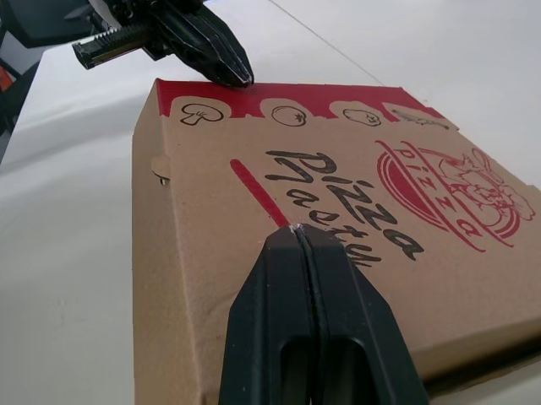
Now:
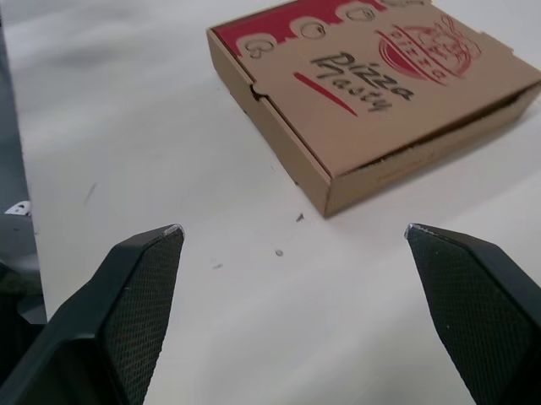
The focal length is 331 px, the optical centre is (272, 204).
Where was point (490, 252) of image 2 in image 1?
on the gripper
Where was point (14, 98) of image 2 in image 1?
out of view
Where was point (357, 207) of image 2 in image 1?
out of view
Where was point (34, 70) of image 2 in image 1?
[15, 168]
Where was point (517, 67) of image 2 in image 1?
out of view
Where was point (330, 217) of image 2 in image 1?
out of view
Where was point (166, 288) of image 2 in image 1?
on the gripper
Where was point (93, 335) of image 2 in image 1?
on the gripper
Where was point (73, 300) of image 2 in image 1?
on the gripper
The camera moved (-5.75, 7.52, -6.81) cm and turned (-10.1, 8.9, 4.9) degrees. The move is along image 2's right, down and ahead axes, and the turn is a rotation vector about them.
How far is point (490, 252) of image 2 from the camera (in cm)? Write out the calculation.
In image 1: it moves with the camera, so can't triangulate
Depth ≈ 7.1 cm
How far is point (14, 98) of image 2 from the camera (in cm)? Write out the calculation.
In image 1: out of view, so can't triangulate
Depth ≈ 31.5 cm
